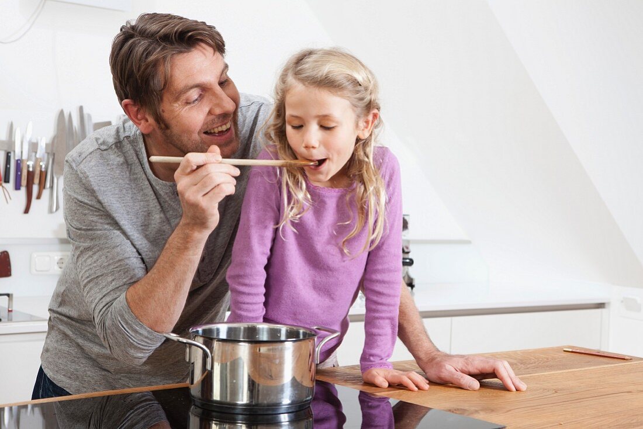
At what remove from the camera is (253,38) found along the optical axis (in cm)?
292

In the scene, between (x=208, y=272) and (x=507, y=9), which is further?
(x=507, y=9)

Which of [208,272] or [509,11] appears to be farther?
[509,11]

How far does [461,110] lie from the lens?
292 centimetres

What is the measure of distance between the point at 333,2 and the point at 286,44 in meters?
0.25

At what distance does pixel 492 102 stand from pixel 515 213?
63cm

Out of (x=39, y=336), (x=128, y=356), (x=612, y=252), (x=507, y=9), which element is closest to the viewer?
(x=128, y=356)

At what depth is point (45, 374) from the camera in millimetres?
1578

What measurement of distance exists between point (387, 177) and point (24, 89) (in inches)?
64.5

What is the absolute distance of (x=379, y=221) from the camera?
1289 mm

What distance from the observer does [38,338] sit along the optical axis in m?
2.06

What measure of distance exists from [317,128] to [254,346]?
1.60ft

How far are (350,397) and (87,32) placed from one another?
198 cm

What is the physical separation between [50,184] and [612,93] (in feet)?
6.37

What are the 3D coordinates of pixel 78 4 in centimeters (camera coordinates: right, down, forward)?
(-84, -72, 258)

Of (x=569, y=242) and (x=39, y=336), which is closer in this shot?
(x=39, y=336)

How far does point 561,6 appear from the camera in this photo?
2.45m

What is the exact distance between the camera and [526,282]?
347 centimetres

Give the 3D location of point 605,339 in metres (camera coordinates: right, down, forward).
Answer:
(1.16, 0.51, 3.06)

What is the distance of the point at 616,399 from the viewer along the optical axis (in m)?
1.08

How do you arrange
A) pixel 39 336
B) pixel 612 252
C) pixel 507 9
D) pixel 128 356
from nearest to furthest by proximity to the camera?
pixel 128 356 < pixel 39 336 < pixel 507 9 < pixel 612 252

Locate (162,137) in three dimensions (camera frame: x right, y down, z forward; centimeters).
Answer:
(-30, -15, 142)

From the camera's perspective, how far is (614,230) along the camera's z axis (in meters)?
2.84
